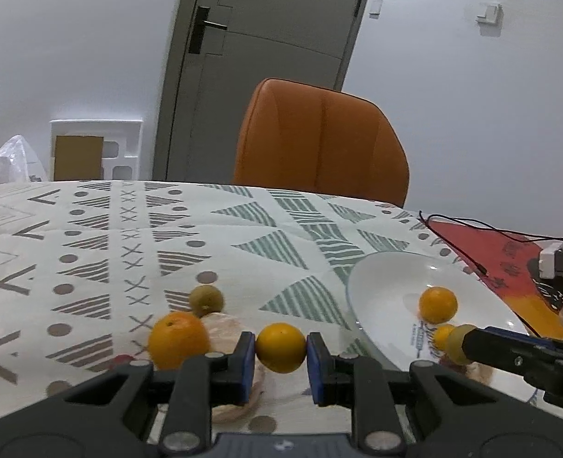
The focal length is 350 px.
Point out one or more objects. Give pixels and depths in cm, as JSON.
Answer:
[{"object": "peeled fruit", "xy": [222, 325], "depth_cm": 23.9}, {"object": "orange chair", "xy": [321, 139], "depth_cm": 81.7}, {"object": "small yellow-orange citrus", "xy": [281, 347], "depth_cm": 13.7}, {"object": "green kiwi", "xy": [205, 299], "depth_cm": 25.2}]

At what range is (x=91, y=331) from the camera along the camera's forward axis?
20.7 cm

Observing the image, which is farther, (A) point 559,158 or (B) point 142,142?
(B) point 142,142

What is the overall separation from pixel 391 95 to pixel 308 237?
121.3 cm

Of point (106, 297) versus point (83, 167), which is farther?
point (83, 167)

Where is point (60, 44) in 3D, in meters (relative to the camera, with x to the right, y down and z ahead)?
(-0.988, -0.858, 1.148)

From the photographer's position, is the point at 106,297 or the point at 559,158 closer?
the point at 106,297

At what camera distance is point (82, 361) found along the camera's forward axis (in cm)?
18.6

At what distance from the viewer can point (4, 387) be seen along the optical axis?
14.7 cm

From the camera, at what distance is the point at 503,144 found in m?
0.869

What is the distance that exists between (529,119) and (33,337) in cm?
113.5

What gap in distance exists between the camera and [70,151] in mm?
1359

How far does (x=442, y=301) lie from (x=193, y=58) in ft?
4.978

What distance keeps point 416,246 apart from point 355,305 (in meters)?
0.245

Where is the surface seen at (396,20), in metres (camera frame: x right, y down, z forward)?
(0.513, -0.952, 1.285)

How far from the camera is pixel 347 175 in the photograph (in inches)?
33.69

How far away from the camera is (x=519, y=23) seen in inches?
28.83

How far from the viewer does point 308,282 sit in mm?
320
